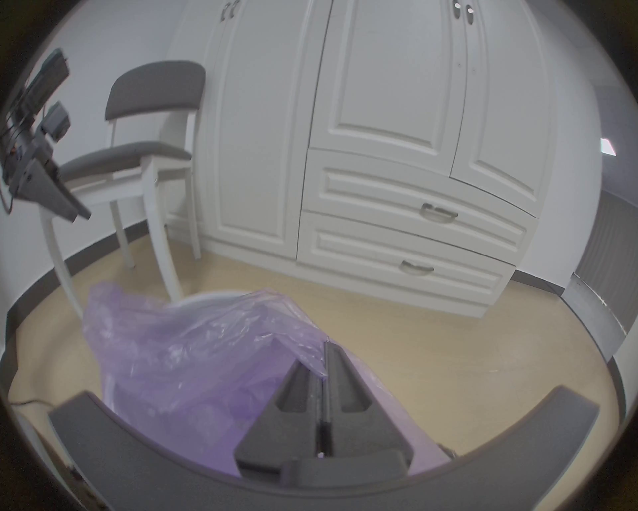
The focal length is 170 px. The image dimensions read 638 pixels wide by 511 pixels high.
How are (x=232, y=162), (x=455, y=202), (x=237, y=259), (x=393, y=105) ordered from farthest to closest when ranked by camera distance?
(x=237, y=259) > (x=232, y=162) > (x=455, y=202) > (x=393, y=105)

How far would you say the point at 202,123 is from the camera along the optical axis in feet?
1.50

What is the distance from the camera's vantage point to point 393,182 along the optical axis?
1.378 feet

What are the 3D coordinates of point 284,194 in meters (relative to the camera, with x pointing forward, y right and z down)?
(0.513, -0.106, -0.190)

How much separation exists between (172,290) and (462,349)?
0.83 m

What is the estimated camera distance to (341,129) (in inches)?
15.48

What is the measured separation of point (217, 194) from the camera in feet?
1.88

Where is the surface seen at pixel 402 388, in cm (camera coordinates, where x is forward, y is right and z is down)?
(31.8, 19.5, 31.0)

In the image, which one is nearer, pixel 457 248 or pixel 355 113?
pixel 355 113

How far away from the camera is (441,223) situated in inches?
16.80

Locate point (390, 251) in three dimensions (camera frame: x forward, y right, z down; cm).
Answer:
(50.9, 22.0, -1.4)

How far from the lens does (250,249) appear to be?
65.2cm

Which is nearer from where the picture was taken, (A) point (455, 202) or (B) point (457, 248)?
(A) point (455, 202)

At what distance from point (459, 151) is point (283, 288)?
2.254ft

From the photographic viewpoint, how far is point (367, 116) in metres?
0.36

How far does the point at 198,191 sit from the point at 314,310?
2.117ft

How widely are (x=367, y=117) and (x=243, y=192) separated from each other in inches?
17.70

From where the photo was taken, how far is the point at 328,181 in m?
0.46

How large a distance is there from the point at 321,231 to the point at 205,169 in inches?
19.88

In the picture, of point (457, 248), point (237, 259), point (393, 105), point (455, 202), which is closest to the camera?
point (393, 105)

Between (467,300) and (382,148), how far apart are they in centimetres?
60.4

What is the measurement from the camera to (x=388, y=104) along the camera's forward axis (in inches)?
13.12
